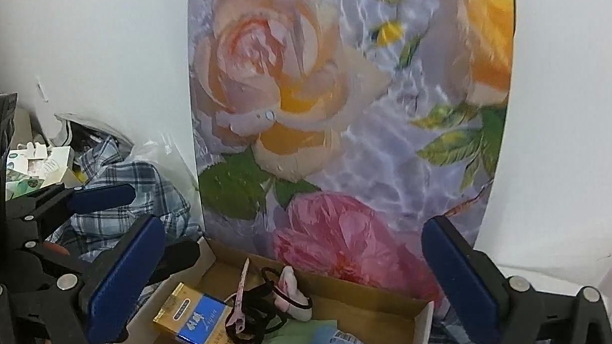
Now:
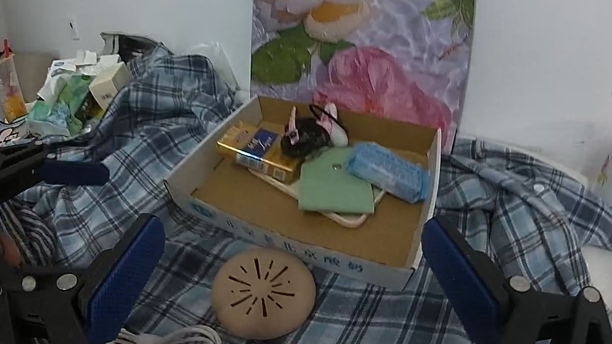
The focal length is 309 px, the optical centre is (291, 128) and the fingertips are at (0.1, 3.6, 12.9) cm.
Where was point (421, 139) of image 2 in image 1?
[408, 308]
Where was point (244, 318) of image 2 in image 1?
out of view
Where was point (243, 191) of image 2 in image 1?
out of view
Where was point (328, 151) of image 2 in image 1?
[285, 331]
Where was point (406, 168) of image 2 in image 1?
out of view
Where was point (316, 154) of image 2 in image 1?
[269, 337]
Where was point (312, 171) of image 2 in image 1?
out of view
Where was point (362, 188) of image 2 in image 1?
out of view
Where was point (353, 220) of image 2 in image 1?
out of view
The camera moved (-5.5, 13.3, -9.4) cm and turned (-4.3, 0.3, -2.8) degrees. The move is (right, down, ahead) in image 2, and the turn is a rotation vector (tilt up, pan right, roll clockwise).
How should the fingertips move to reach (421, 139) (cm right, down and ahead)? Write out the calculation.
In image 1: (408, 308)
Lens distortion: too large to triangulate
Depth ≈ 33.0 cm
Right of the camera ≈ 14.9 cm
Down from the camera ≈ 1.3 cm
From the fingertips = (right, down, depth) - fingertips = (14.9, 1.3, 33.0) - (0.1, 3.6, 12.9) = (14.8, -2.3, 20.1) cm
If I closed now, would that point be between the fingertips? no
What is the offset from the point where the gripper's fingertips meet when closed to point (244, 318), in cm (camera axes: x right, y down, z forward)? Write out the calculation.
In image 1: out of view, so can't triangulate
Depth ≈ 18.7 cm
Right of the camera ≈ -3.3 cm
Down from the camera ≈ 13.5 cm
From the fingertips = (right, down, depth) - fingertips = (-3.3, 13.5, 18.7) - (0.1, 3.6, 12.9) = (-3.4, 9.9, 5.8) cm
If I closed now, would that point be between the fingertips? no
